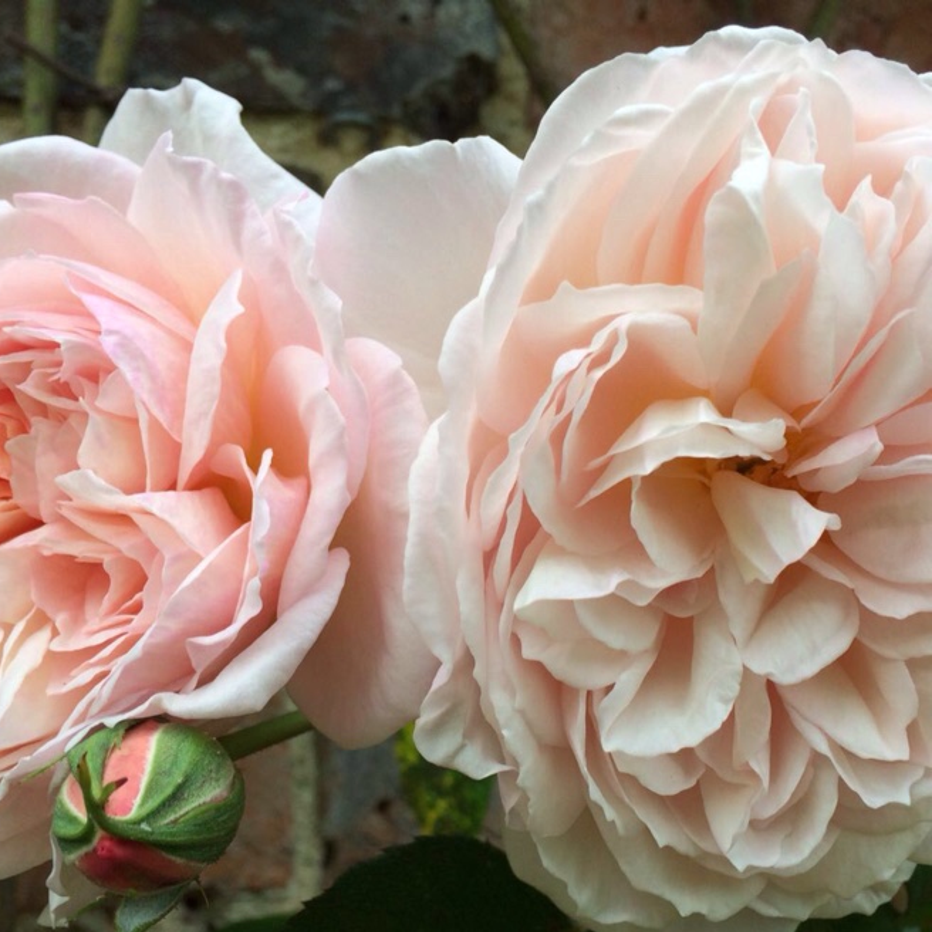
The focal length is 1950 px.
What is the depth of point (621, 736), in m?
0.256
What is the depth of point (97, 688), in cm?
24.7
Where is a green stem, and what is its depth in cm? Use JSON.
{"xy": [264, 735], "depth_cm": 28.2}
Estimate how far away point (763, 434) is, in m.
0.252
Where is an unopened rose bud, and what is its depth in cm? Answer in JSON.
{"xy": [147, 806], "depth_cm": 24.1}
